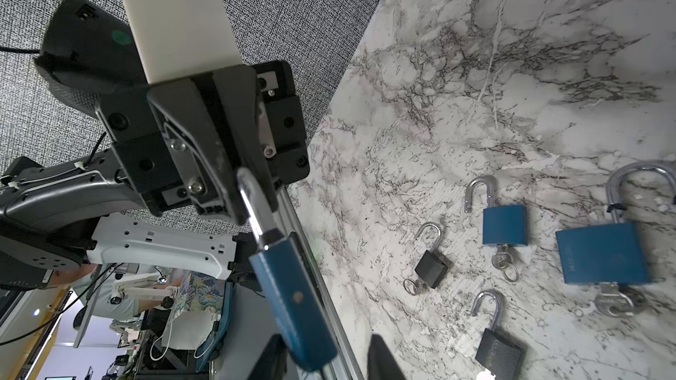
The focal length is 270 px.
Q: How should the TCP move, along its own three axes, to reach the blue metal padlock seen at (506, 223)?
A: 16.7 cm to the right, 4.7 cm down, 15.0 cm forward
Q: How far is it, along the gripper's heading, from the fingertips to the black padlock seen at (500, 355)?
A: ~8.4 cm
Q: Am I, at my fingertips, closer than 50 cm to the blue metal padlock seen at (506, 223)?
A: yes
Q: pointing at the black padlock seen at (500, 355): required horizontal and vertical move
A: 14.7 cm to the right, 12.9 cm down
